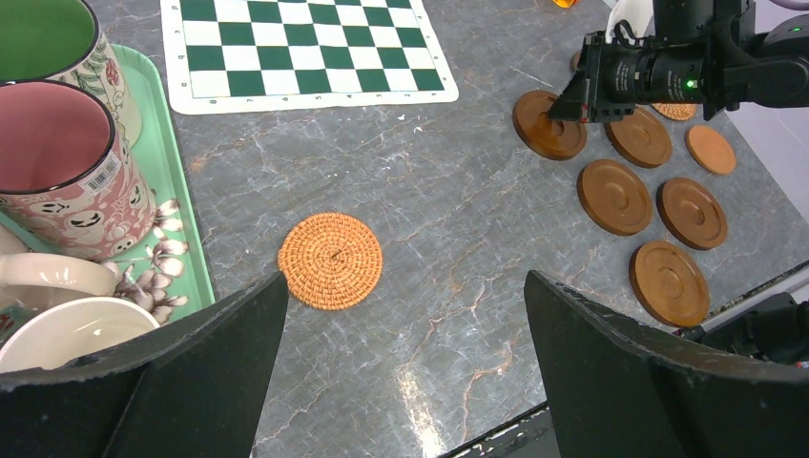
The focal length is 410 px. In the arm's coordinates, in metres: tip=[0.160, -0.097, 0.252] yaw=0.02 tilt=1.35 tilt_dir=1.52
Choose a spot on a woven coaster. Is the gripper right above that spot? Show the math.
Woven coaster: at (329, 255)
Where the gripper would land: (331, 371)
Offset right in the image ≈ -0.011 m
Offset up in the image ≈ 0.105 m
Image right, in the arm's axes = (cos(yaw), sin(yaw)) = (cos(0.02), sin(0.02)) = (1.000, 0.020)
Image up, in the arm's axes = (-sin(yaw), cos(yaw)) = (-0.020, 1.000)
Move = offset right · image right + offset up · image up = -0.011 · (1.000, 0.020) + 0.105 · (-0.020, 1.000) = (-0.013, 0.105) m
Goal = tip + move = (0.160, -0.097) + (-0.013, 0.105) = (0.147, 0.008) m
Distance to move = √((-0.013)² + 0.105²) = 0.106 m
Lined up (within 0.02 m)? 0.106 ≥ 0.02, so no
